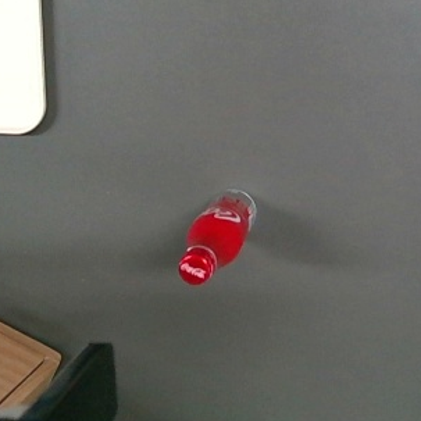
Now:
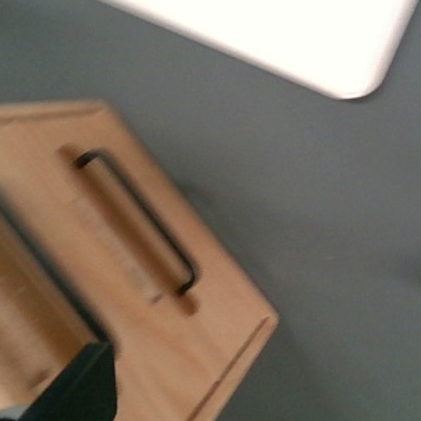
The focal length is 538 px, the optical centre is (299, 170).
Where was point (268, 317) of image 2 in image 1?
[46, 359]
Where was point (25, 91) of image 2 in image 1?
out of view
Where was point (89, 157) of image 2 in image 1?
out of view
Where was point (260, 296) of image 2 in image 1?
[38, 343]
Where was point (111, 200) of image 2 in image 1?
out of view
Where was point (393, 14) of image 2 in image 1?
[34, 43]
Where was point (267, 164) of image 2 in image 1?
out of view
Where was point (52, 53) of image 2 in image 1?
out of view
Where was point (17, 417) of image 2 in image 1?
on the gripper
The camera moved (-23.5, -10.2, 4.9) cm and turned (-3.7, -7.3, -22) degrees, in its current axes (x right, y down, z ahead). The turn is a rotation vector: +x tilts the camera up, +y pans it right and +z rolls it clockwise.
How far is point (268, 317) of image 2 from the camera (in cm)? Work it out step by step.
Same point in image 1: (46, 359)
Lens distortion: small
Corrected for the turn = (46, 359) rotated by (3.7, 7.3, 22) degrees = (85, 225)
Shift in x = 85 - 268 = -183 px
Pixels from centre = 85 - 299 = -214 px
Depth = (focal length * move right - pixels from centre * move ahead) / shift = (538 * (-23.5) - (-214) * 4.9) / (-183) = (-12643 - (-1048.6)) / (-183) = -11594.4 / (-183) = 63.4 cm
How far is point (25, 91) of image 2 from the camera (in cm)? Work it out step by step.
Same point in image 1: out of view, so can't triangulate
Estimated depth ≈ 67.0 cm
